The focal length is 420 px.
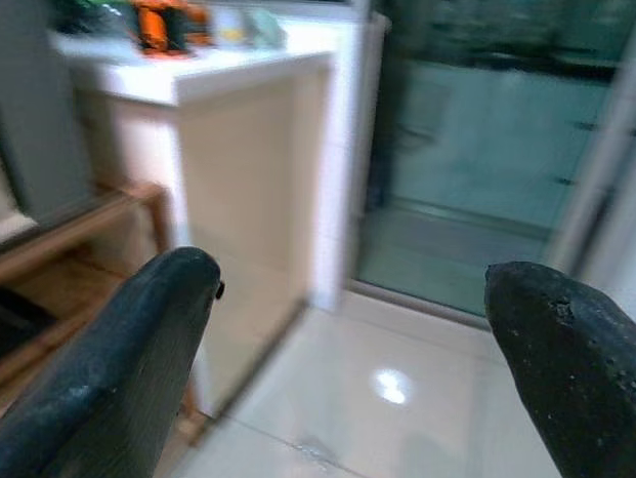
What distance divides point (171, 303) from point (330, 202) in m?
1.022

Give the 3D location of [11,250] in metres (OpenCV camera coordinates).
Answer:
(-0.336, 0.013, 0.451)

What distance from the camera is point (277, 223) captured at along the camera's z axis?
0.912 metres

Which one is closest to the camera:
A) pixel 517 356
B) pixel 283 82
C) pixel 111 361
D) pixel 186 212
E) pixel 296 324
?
pixel 111 361

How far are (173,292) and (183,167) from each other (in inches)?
22.53

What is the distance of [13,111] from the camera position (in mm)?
417

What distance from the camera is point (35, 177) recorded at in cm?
45.4

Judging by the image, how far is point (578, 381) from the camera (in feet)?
0.227

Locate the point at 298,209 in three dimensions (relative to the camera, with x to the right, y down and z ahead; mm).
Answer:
(-47, -69, 984)

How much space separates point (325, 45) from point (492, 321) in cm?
95.4

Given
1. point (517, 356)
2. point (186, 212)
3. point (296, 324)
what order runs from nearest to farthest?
1. point (517, 356)
2. point (186, 212)
3. point (296, 324)

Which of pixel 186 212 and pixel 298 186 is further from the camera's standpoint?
pixel 298 186

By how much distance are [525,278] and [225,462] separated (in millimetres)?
941

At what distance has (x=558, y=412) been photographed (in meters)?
0.075

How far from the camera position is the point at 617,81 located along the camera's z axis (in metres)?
0.889

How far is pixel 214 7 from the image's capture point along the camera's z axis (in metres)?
0.795

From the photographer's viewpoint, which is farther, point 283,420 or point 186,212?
point 283,420

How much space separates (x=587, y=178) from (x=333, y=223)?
1.989 feet

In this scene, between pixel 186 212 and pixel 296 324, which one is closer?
pixel 186 212

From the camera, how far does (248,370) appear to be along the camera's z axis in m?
0.990

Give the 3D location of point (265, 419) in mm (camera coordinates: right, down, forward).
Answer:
(-121, 415, 958)

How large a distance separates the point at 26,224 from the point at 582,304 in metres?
0.532

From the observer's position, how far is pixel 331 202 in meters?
1.087
